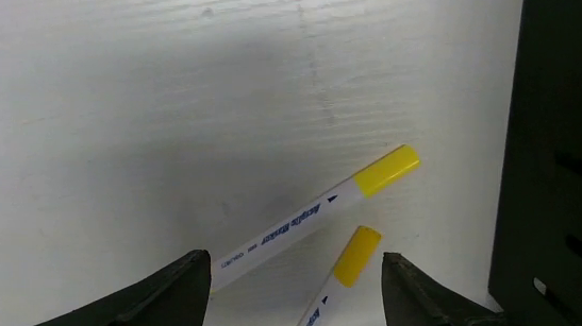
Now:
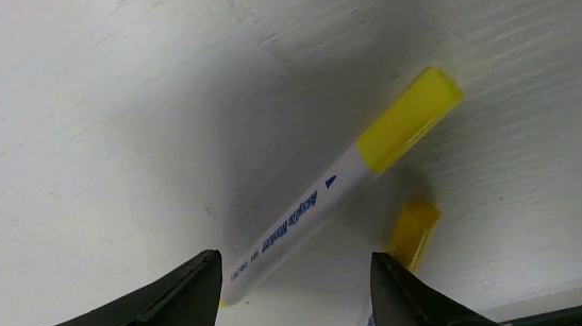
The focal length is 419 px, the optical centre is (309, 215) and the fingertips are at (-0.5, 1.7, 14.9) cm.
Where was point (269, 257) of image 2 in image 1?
[268, 249]
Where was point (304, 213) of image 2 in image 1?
[308, 218]
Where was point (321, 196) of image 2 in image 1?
[324, 208]
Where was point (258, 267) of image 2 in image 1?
[251, 258]
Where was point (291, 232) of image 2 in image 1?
[293, 230]
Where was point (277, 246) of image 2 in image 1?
[278, 240]
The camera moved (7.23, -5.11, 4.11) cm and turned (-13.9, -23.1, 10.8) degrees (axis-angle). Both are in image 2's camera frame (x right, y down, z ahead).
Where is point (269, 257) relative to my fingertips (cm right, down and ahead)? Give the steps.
Match in image 1: (268, 249)
Lens distortion: small
Corrected for the turn = (268, 249) rotated by (13.9, 23.1, -10.8) degrees = (439, 136)
Disparity in x = 439 - 269 = 170 px
Pixels from centre = 439 - 309 = 130 px
Depth = (focal length * move right - pixels from centre * move ahead) / disparity = (419 * 7.23 - 130 * 4.11) / 170 = (3029.37 - 534.3) / 170 = 2495.07 / 170 = 14.7 cm
Right of the camera = (x - centre x) * depth / focal length = (269 - 309) * 14.7 / 419 = -1.4 cm
Down from the camera = (y - centre y) * depth / focal length = (257 - 215) * 14.7 / 419 = 1.5 cm
From the fingertips = (right, down, depth) - fingertips = (-1.4, 1.5, 14.7) - (-0.5, 1.7, 14.9) = (-0.9, -0.2, -0.2) cm
Between the fingers? yes
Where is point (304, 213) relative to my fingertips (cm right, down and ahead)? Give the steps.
Match in image 1: (308, 218)
Lens distortion: small
Corrected for the turn = (308, 218) rotated by (13.9, 23.1, -10.8) degrees = (479, 92)
Disparity in x = 479 - 304 = 175 px
Pixels from centre = 479 - 309 = 170 px
Depth = (focal length * move right - pixels from centre * move ahead) / disparity = (419 * 7.23 - 170 * 4.11) / 175 = (3029.37 - 698.7) / 175 = 2330.67 / 175 = 13.3 cm
Right of the camera = (x - centre x) * depth / focal length = (304 - 309) * 13.3 / 419 = -0.2 cm
Down from the camera = (y - centre y) * depth / focal length = (213 - 215) * 13.3 / 419 = -0.1 cm
From the fingertips = (right, down, depth) - fingertips = (-0.2, -0.1, 13.3) - (-0.5, 1.7, 14.9) = (0.3, -1.8, -1.6) cm
Between the fingers? no
